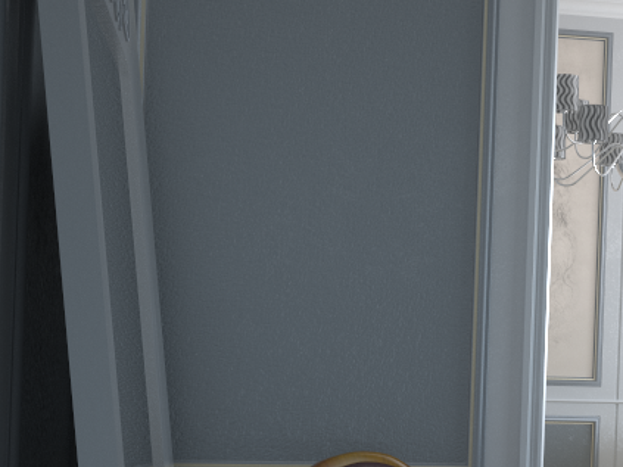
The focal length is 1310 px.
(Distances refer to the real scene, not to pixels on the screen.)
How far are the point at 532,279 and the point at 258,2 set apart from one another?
867 mm

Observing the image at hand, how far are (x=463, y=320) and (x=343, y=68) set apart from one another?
24.6 inches

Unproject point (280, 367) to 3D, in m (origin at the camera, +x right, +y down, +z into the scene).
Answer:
(-0.07, 0.30, 2.91)

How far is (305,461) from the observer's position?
114 inches

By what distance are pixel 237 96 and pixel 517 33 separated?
0.65 meters

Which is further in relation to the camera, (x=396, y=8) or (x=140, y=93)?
(x=396, y=8)

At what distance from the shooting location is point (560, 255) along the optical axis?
21.9ft

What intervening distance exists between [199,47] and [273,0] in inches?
7.6

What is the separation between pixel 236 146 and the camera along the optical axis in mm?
2921

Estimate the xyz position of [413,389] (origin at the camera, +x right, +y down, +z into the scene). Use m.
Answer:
(0.23, 0.35, 2.92)

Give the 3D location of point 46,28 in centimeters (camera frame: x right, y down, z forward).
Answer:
(-27, -21, 140)

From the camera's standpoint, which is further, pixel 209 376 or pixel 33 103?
pixel 209 376

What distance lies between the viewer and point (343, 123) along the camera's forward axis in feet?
9.65

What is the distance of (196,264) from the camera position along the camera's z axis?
9.52 ft

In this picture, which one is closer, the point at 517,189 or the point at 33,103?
the point at 33,103

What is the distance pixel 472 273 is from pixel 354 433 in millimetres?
450

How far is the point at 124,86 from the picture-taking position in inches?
100.0

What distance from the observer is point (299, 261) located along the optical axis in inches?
115

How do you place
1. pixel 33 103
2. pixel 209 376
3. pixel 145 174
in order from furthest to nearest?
pixel 209 376 > pixel 145 174 > pixel 33 103

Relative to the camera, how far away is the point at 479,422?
2.92 meters

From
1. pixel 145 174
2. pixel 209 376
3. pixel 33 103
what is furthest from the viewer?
pixel 209 376

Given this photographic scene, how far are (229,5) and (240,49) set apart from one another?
0.32ft

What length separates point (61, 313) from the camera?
218 centimetres
